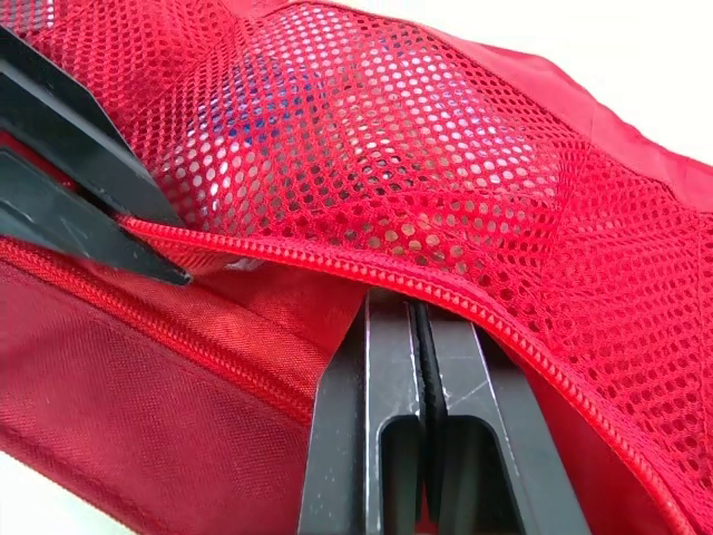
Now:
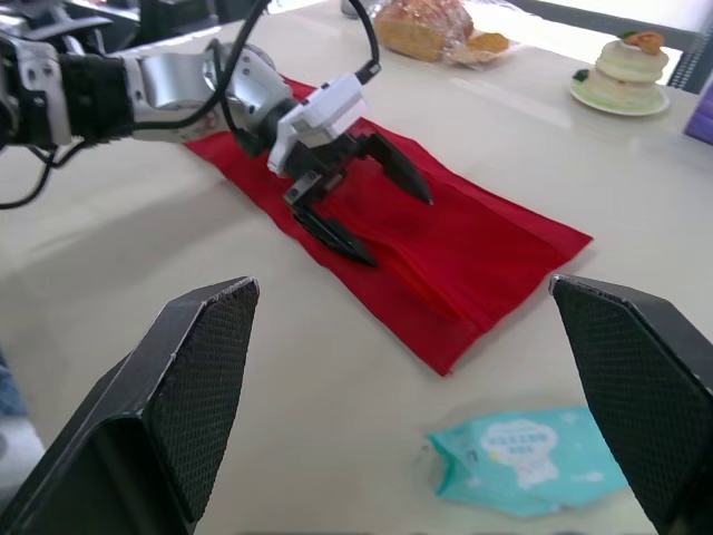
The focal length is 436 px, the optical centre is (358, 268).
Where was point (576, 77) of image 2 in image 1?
out of view
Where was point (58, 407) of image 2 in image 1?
out of view
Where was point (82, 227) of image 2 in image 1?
out of view
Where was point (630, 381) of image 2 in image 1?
on the gripper
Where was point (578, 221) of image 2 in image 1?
out of view
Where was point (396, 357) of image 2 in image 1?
out of view
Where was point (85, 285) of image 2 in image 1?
out of view
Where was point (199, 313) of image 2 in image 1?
on the gripper
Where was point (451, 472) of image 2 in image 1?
out of view
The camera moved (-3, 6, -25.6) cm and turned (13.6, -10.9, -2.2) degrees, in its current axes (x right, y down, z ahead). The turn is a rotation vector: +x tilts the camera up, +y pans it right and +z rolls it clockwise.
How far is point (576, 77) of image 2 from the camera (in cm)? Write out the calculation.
In image 1: out of view, so can't triangulate
Depth by eye ≈ 55.4 cm
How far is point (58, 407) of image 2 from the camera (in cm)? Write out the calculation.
In image 1: out of view, so can't triangulate
Depth by eye ≈ 26.7 cm
